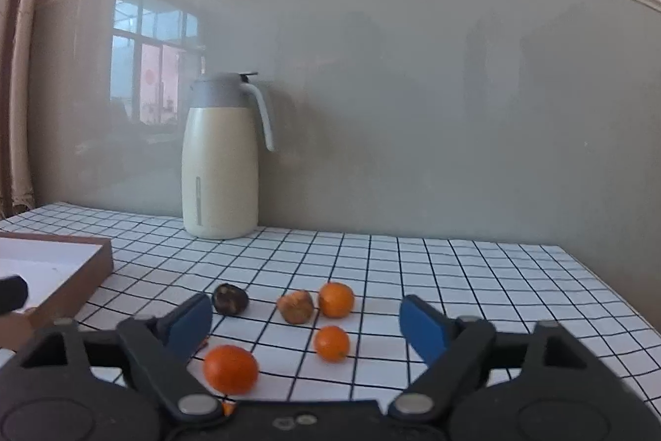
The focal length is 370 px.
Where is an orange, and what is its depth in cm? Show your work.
Pixel: (335, 299)
Edges: (318, 299), (354, 302)
Size in pixels = sqrt((354 - 318)^2 + (302 - 299)^2) = 36 px
Physical size: about 3.7 cm
Depth = focal length * physical size / size in pixels = 370 * 3.7 / 36 = 38.0 cm
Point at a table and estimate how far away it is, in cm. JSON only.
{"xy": [465, 272], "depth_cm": 49.2}
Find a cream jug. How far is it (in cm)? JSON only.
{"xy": [221, 159], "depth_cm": 56.3}
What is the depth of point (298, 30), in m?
0.601
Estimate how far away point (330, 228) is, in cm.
67.0
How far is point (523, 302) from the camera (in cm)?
39.7
